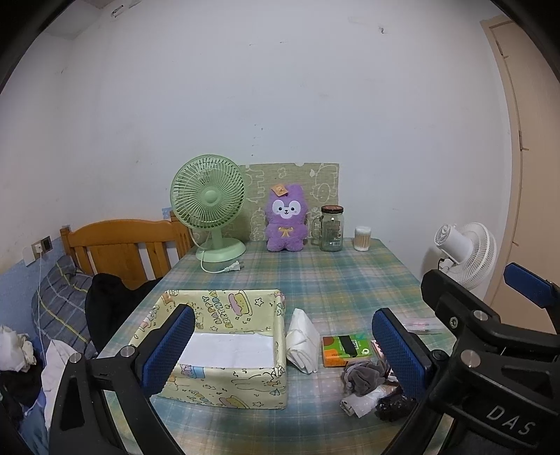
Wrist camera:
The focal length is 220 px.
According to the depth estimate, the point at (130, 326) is 353 millimetres from the camera.
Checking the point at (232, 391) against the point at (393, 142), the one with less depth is the point at (232, 391).
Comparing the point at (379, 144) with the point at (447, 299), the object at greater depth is the point at (379, 144).
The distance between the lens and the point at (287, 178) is 725 millimetres.
